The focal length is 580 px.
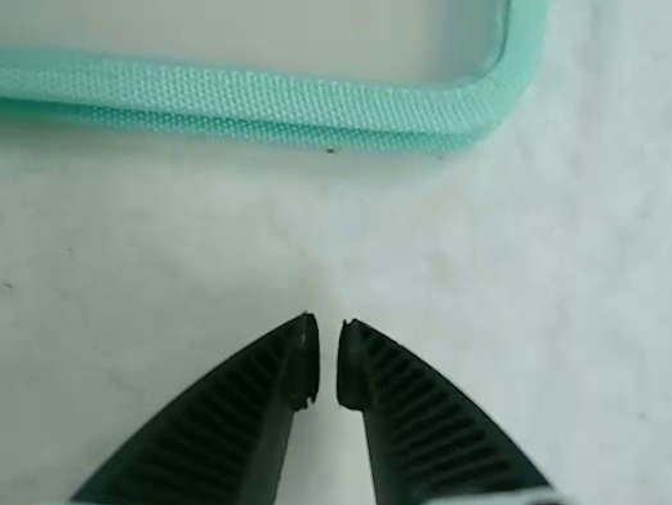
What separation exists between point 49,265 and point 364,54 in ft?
0.366

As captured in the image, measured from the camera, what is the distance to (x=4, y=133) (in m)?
0.173

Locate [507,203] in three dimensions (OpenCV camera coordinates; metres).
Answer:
(0.052, -0.015, 0.175)

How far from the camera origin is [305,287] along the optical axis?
0.169 metres

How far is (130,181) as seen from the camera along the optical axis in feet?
0.573

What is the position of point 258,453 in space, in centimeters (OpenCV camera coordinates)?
(-1.3, 3.4, 9.7)

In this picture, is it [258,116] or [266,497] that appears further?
[258,116]

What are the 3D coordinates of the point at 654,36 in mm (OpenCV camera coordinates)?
(102, -69, 184)

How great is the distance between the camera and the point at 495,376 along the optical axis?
16.6 centimetres

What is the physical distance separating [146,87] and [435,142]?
82 millimetres

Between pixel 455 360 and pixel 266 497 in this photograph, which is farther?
pixel 455 360

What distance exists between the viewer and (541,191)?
0.579ft

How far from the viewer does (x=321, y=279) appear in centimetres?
17.0

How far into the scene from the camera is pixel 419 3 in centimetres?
18.4

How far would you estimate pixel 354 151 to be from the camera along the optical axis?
0.175 m

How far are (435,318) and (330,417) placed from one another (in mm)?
41

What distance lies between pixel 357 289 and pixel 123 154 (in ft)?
0.262

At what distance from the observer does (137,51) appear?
0.180 meters

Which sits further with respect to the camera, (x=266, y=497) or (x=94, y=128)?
(x=94, y=128)

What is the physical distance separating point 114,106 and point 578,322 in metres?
0.145
